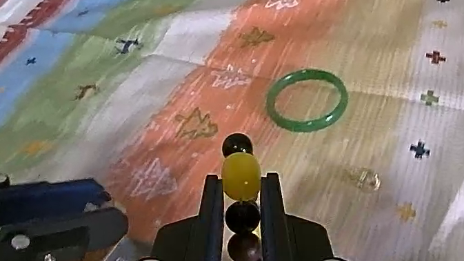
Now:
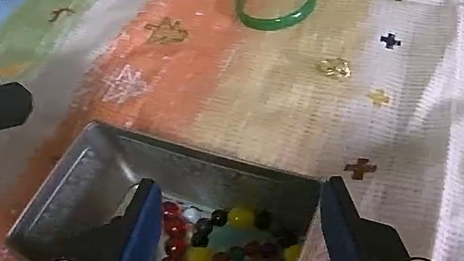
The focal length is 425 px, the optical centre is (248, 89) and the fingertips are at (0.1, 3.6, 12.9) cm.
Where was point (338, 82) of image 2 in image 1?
[367, 194]
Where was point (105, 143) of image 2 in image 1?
[135, 251]
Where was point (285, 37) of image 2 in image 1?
[316, 141]
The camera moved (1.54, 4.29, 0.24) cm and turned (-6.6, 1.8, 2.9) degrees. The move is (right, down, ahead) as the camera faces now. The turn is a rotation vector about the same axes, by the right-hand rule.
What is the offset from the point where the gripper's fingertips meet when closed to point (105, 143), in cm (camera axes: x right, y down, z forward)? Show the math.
In image 1: (135, 251)
Lens distortion: too large to triangulate
Depth ≈ 23.8 cm
Right of the camera ≈ -8.3 cm
Down from the camera ≈ 3.2 cm
Offset = (right, down, depth) − fingertips = (-8.3, 3.2, 23.8) − (0.1, 3.6, 12.9) = (-8.4, -0.4, 10.9) cm
Would the fingertips close on that exact spot? no
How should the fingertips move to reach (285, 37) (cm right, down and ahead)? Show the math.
In image 1: (316, 141)
Lens distortion: small
Without the rotation = (316, 141) rotated by (6.6, -1.8, -2.9) degrees = (303, 89)
Shift in y = 89 − 37 = 52 px
Pixels from centre = 89 − 89 = 0 px
Depth = (focal length × move down − pixels from centre × move ahead) / shift = (425 × 4.29 − 0 × 0.24) / 52 = (1823.25 − 0) / 52 = 1823.25 / 52 = 35.1 cm
Right of the camera = (x − centre x) × depth / focal length = (285 − 248) × 35.1 / 425 = 3.1 cm
Down from the camera = (y − centre y) × depth / focal length = (37 − 89) × 35.1 / 425 = -4.3 cm
Offset = (right, down, depth) − fingertips = (3.1, -4.3, 35.1) − (0.1, 3.6, 12.9) = (3.0, -7.9, 22.2) cm
Would the fingertips close on that exact spot? no
